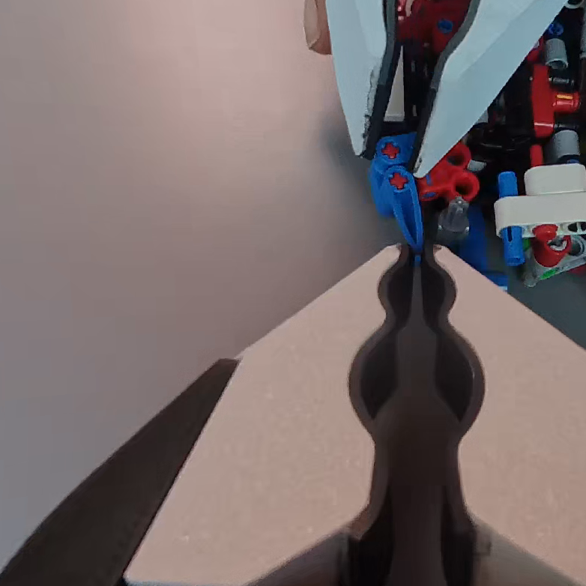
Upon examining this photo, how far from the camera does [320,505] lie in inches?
2.88

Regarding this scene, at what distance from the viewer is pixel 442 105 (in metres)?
0.13

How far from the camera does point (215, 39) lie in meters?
0.20

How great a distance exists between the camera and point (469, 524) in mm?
67

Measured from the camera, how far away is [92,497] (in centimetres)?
8.0

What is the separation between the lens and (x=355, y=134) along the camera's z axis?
14.2 cm

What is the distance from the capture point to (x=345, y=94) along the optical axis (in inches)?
5.52

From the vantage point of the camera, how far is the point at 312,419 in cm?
8.6

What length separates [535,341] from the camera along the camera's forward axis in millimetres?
95
